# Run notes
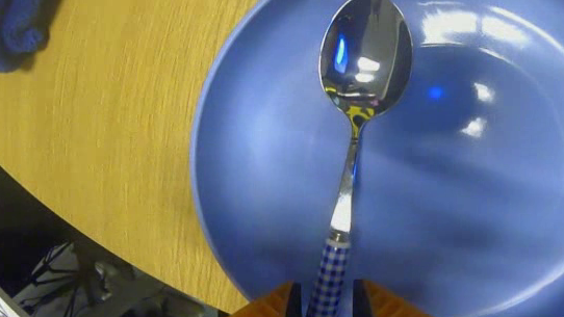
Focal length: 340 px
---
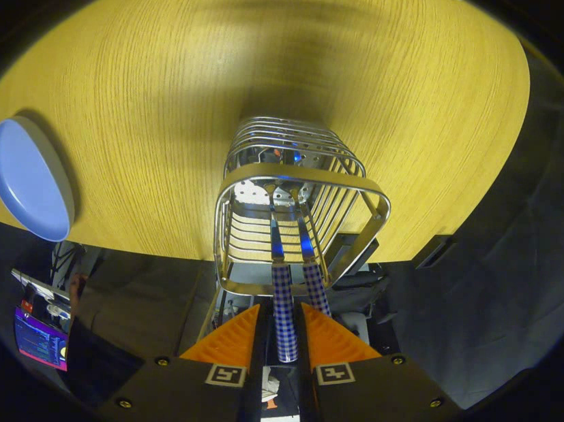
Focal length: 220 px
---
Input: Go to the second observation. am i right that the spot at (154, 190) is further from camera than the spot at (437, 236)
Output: no
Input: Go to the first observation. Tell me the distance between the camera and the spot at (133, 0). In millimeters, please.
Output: about 162 millimeters
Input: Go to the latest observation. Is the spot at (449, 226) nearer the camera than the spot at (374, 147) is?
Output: no
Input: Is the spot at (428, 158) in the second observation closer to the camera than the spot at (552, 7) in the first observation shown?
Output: no
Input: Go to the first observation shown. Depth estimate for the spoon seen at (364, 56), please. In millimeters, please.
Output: about 112 millimeters
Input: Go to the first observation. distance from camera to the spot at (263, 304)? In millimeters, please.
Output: about 120 millimeters
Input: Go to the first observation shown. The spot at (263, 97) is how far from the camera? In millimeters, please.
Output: about 133 millimeters
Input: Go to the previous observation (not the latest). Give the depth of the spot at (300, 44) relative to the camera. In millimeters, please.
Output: about 125 millimeters
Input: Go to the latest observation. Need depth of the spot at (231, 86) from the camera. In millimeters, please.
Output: about 140 millimeters
